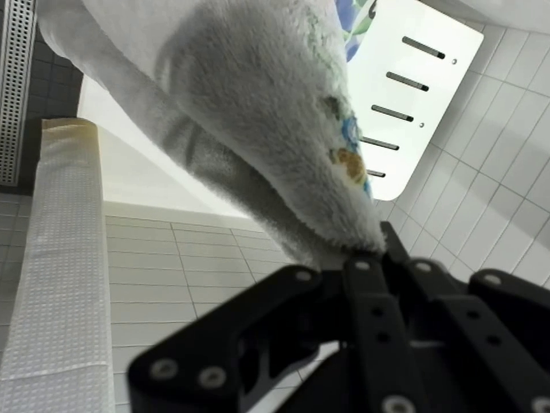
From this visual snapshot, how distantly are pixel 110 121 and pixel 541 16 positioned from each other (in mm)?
1204

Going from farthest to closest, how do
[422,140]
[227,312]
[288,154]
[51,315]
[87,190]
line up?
[422,140] > [87,190] > [51,315] > [288,154] > [227,312]

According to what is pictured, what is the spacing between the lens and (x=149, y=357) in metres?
0.089

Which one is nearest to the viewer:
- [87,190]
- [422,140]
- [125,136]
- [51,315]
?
[51,315]

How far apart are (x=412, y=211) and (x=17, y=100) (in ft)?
4.059

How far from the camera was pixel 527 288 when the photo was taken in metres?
0.113

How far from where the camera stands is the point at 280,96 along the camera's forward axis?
0.146m

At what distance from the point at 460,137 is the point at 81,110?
113.6 centimetres

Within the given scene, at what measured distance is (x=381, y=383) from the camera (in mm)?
72

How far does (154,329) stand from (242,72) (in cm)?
100.8

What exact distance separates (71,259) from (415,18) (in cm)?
94.2

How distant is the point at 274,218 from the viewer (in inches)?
6.28

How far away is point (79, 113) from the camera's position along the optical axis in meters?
1.331

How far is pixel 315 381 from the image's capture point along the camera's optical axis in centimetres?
8.6

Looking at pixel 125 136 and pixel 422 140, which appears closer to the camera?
pixel 422 140

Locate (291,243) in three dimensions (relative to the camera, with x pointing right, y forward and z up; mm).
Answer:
(6, 156, -14)

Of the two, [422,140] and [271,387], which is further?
[422,140]

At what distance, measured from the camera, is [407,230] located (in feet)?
4.378

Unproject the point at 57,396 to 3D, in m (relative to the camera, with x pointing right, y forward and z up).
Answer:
(-0.286, 0.569, -0.251)

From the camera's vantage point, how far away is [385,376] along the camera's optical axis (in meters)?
0.074

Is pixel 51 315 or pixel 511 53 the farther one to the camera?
pixel 511 53

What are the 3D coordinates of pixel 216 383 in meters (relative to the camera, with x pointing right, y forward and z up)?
(-0.012, 0.087, -0.036)

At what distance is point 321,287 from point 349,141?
0.056 metres
